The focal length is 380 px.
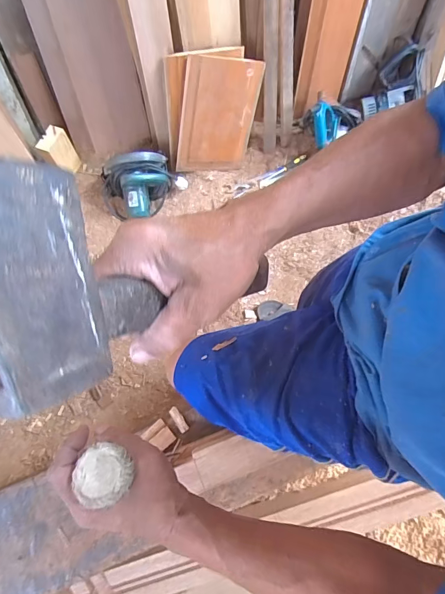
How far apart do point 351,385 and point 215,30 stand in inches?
47.60

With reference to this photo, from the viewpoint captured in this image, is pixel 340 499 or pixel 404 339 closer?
pixel 404 339

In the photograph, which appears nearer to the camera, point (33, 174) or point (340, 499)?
point (33, 174)

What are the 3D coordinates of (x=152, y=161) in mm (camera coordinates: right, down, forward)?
(-241, -465, 1299)

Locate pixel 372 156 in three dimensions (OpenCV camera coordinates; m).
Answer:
(0.115, -0.108, 0.294)

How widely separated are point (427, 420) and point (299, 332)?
9.04 inches

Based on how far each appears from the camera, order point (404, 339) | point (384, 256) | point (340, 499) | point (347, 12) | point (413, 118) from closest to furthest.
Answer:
point (413, 118) → point (404, 339) → point (384, 256) → point (340, 499) → point (347, 12)

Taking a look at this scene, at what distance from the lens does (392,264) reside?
17.82 inches

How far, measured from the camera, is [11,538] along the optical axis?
2.069 feet

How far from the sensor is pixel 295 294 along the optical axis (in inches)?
54.16

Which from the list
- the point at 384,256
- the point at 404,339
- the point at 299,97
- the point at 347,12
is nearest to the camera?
the point at 404,339

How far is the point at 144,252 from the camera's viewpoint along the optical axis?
0.751 feet

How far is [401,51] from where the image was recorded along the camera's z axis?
137.8 centimetres

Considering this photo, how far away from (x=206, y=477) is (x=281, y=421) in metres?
0.146

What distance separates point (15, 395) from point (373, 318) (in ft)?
1.280

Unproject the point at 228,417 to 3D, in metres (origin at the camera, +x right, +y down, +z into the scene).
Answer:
(0.009, 0.172, 0.543)

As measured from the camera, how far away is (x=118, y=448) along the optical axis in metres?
0.323

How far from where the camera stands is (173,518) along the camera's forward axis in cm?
33.0

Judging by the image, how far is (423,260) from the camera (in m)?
0.375

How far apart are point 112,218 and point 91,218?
0.245ft

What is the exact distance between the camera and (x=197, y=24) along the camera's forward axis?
1.156 m

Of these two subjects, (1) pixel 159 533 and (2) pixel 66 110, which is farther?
(2) pixel 66 110

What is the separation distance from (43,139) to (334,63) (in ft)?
3.583
